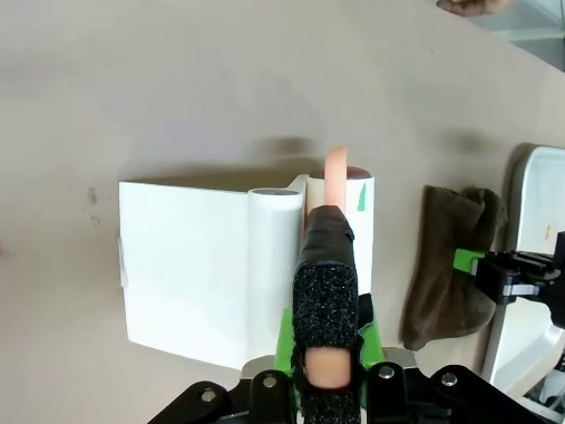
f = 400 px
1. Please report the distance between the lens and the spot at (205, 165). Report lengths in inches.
9.8
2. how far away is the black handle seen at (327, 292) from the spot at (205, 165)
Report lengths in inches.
6.2
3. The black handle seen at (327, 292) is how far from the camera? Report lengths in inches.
4.5
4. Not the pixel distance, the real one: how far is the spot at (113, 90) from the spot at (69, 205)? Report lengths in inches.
2.8
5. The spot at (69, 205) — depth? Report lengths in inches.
8.3
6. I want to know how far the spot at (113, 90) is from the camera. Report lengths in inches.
8.3
